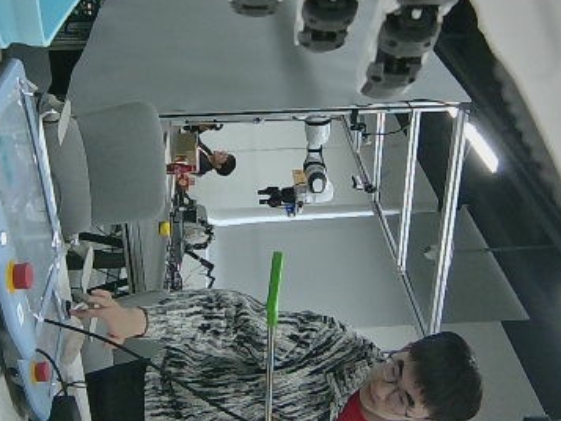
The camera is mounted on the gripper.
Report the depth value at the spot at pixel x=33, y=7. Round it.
0.52 metres

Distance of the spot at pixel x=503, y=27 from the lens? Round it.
0.08 metres

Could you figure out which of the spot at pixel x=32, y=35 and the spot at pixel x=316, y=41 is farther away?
the spot at pixel x=32, y=35

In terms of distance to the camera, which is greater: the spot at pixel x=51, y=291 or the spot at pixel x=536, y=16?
the spot at pixel x=51, y=291

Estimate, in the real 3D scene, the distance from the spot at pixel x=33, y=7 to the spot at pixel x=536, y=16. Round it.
0.51 metres

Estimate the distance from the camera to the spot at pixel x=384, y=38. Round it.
0.21 metres

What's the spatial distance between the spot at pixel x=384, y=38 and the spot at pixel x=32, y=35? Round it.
0.40 metres

